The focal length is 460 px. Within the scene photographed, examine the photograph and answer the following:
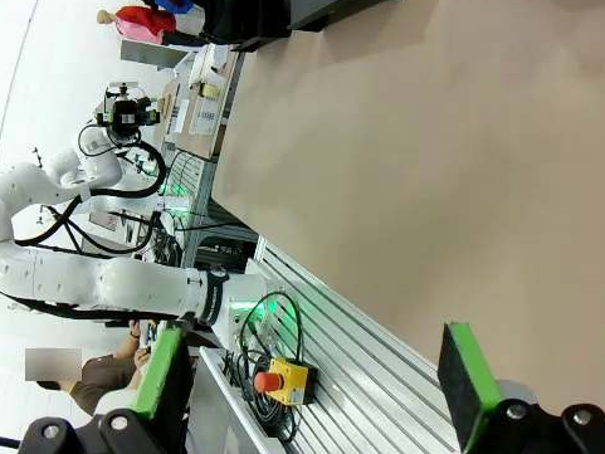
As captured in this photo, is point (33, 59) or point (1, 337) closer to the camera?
point (1, 337)

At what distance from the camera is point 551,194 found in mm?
296

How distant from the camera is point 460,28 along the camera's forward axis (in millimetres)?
411

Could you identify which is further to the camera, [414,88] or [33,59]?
[33,59]

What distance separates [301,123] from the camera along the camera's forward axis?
0.73 meters

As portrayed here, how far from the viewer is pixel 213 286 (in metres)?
1.01

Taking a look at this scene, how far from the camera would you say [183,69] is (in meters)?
2.64

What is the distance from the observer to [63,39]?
179.20 inches

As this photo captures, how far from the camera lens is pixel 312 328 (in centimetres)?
85.8

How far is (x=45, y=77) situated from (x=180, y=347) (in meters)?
5.56

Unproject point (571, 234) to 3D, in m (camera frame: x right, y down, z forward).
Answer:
(0.185, 0.006, 0.275)

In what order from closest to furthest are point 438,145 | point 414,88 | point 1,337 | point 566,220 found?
1. point 566,220
2. point 438,145
3. point 414,88
4. point 1,337

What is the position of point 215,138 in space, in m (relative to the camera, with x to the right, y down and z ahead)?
(-0.379, -0.383, 1.940)

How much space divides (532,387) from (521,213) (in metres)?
0.13

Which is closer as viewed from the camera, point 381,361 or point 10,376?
point 381,361

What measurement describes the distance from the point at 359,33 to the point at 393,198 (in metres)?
0.28

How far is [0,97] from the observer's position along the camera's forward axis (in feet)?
14.08

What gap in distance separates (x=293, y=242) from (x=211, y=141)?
55.53 inches

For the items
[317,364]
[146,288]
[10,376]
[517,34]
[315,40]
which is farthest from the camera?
[10,376]

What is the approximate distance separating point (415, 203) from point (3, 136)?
17.647 feet

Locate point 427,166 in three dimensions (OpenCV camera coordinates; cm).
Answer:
(12.2, -5.8, 43.1)

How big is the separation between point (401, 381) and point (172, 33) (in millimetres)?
4821

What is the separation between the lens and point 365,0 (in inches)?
21.34
